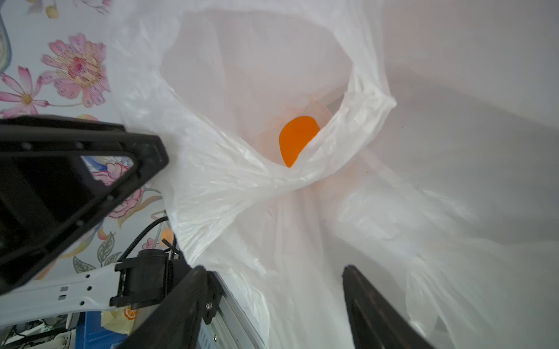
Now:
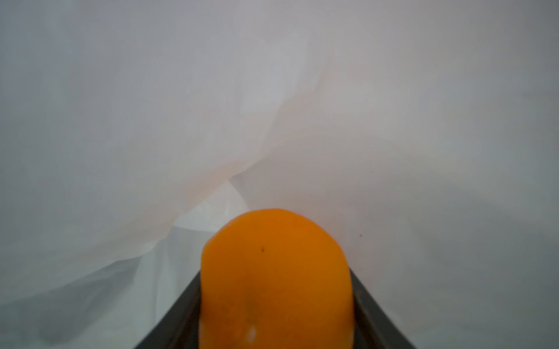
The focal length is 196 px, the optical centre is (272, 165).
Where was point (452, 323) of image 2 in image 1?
[467, 161]
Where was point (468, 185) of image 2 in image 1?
[496, 80]
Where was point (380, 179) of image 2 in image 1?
[431, 89]
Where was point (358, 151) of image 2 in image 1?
[417, 75]
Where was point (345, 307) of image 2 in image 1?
moved
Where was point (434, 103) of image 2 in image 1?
[481, 31]
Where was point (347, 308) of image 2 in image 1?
moved
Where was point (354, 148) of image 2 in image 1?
[414, 73]
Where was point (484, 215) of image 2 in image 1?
[503, 97]
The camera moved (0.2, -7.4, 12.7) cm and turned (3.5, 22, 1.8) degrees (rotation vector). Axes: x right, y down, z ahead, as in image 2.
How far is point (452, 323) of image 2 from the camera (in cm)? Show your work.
Same point in image 1: (467, 161)
Lens distortion: small, but non-square pixels can throw off triangulation
Estimated depth ≈ 10.4 cm
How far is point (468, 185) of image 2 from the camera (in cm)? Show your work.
Same point in image 1: (496, 80)
Lens distortion: small, but non-square pixels can throw off triangulation
Estimated depth ≈ 11.6 cm
